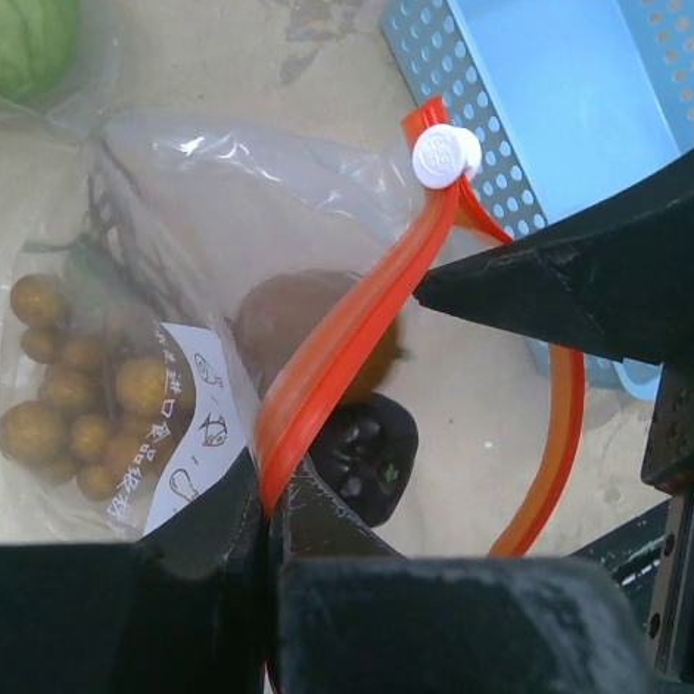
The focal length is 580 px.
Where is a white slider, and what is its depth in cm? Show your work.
Location: (447, 156)
Edges: (411, 156), (479, 156)
Apparent span = 479 - 411 = 68 px
Physical span ~ 1.7 cm
Distance = focal length * physical span / apparent span = 580 * 1.7 / 68 = 14.5 cm
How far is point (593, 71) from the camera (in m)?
0.415
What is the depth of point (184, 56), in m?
0.343
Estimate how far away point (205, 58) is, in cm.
34.6
